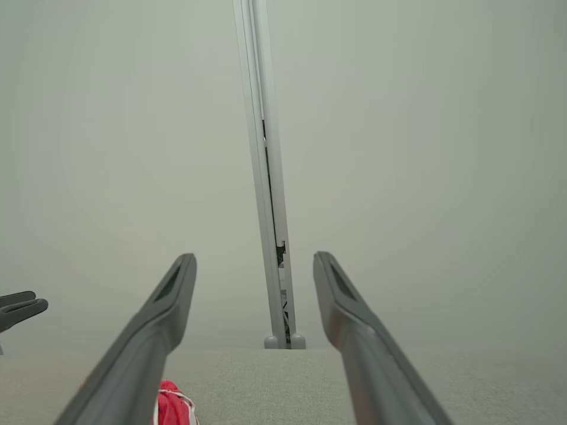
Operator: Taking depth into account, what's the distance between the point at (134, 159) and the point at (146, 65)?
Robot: 0.232 m
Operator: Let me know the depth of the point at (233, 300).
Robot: 0.776 m
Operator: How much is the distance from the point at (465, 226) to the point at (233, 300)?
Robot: 0.597 m
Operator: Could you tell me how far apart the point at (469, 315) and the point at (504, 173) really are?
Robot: 0.340 m
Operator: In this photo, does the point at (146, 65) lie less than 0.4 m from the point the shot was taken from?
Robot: no
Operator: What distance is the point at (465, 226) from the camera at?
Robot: 0.713 m
